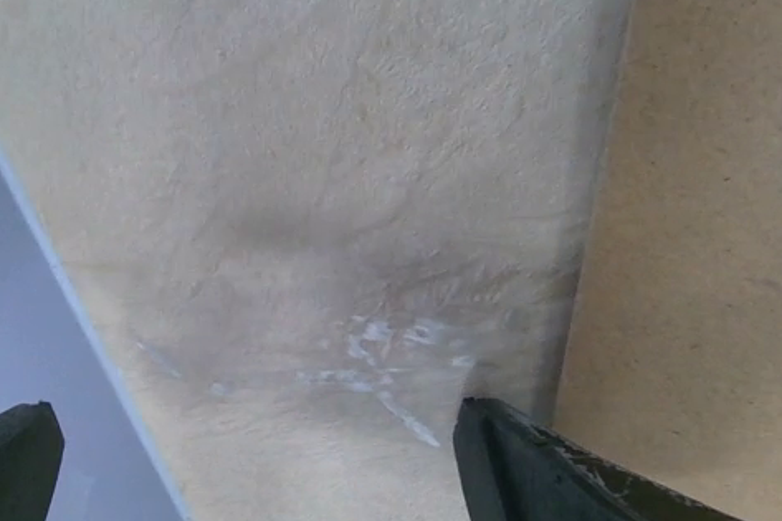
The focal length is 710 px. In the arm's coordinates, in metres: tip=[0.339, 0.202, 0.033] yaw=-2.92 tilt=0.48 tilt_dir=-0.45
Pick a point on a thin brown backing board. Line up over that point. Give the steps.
Thin brown backing board: pixel (776, 363)
Going straight down, the gripper lands at: (293, 369)
Error right in the image ≈ 0.090 m
Error up in the image ≈ 0.025 m
Image right, in the arm's axes = (cos(yaw), sin(yaw)) = (cos(-2.92), sin(-2.92)) = (-0.976, -0.220)
Image up, in the arm's axes = (-sin(yaw), cos(yaw)) = (0.220, -0.976)
Move = error right * image right + error up * image up = 0.090 * (-0.976, -0.220) + 0.025 * (0.220, -0.976) = (-0.082, -0.044) m
Target = tip + move = (0.339, 0.202) + (-0.082, -0.044) = (0.257, 0.158) m
Length of the move = sqrt((-0.082)^2 + (-0.044)^2) = 0.093 m
Already lined up (within 0.02 m)? 0.093 >= 0.02, so no
